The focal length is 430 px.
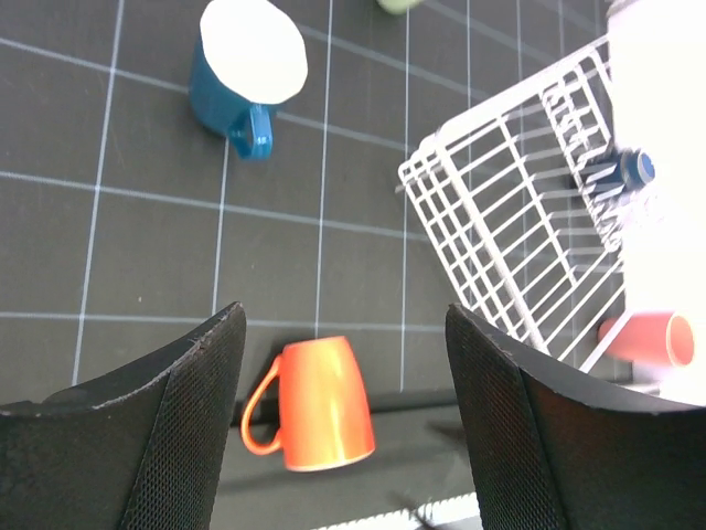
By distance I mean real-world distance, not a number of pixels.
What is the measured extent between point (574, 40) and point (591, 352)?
525 millimetres

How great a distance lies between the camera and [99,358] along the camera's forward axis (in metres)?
0.352

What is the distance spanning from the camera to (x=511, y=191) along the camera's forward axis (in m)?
0.611

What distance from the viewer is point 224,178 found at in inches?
16.46

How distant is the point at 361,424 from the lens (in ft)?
1.224

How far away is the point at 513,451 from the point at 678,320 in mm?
661

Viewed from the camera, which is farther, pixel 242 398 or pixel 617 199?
pixel 617 199

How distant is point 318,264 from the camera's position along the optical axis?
0.456 meters

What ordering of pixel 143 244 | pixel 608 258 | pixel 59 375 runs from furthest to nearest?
1. pixel 608 258
2. pixel 143 244
3. pixel 59 375

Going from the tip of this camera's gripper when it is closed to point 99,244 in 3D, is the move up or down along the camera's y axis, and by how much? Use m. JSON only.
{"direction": "up", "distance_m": 0.037}

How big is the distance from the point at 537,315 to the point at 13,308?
592 mm

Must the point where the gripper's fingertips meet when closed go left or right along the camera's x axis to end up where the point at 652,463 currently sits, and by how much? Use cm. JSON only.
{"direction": "right", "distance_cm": 4.1}

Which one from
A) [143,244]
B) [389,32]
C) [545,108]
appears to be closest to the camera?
[143,244]

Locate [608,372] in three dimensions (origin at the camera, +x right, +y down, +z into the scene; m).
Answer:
(0.401, 0.166, 0.676)

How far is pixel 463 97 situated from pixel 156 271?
1.481 ft

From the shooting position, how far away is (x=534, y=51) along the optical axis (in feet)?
2.219

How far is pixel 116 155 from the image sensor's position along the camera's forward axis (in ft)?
1.228

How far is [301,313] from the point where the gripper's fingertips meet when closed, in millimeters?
297

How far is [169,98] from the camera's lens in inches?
15.79

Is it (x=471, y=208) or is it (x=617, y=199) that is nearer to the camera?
(x=471, y=208)

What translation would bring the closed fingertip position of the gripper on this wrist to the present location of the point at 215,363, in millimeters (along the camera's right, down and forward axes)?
(-35, 8, -31)

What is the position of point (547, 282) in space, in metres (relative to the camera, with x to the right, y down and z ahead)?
(0.282, 0.021, 0.628)

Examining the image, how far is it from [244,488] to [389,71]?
48.7cm

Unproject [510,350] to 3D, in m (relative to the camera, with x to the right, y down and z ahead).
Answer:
(0.038, 0.020, 0.104)

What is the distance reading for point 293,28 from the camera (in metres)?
0.340

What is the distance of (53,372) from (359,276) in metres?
0.289

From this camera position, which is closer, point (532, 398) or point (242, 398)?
point (532, 398)
